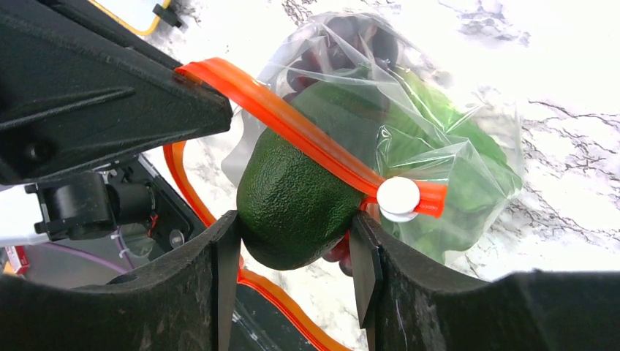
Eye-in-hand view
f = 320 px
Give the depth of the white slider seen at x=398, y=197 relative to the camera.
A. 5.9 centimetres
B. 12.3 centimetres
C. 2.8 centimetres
B
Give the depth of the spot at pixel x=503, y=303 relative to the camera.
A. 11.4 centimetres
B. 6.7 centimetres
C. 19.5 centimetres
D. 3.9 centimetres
D
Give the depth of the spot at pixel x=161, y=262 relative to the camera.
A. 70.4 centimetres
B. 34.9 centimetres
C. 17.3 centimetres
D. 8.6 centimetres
D
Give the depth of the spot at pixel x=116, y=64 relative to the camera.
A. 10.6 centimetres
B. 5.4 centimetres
A
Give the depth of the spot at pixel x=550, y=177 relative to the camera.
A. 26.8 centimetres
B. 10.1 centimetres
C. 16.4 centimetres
A
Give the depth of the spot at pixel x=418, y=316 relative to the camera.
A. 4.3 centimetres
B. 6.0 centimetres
B
